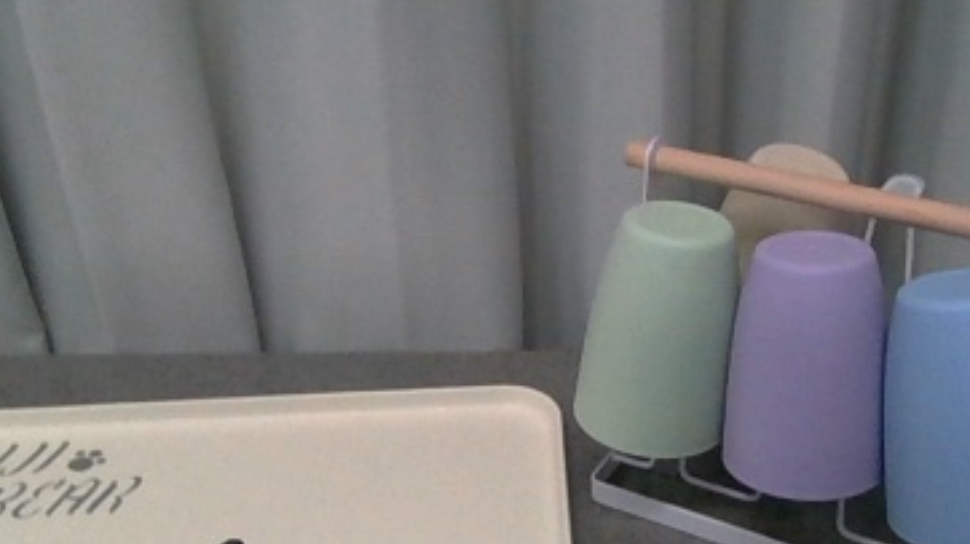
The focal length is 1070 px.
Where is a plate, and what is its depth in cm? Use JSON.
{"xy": [403, 523], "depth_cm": 54.8}
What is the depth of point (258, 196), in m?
0.661
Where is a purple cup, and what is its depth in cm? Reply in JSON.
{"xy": [802, 430], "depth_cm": 45.8}
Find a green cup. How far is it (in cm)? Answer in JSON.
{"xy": [652, 368], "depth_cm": 48.5}
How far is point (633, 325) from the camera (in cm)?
48.3
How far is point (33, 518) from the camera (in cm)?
55.8
